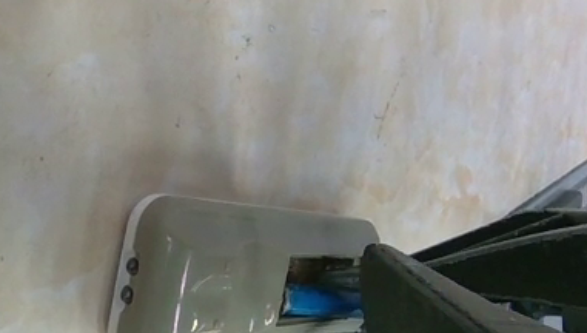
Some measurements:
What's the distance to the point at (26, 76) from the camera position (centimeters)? I'd estimate 14.9 cm.
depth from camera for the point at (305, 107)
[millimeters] 252 mm or so.
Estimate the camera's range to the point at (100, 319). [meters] Close to 0.182 m.
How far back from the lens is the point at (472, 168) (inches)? I'd say 16.1 in.
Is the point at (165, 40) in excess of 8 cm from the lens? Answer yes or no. yes
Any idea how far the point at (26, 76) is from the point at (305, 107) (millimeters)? Around 122 mm, point to point.
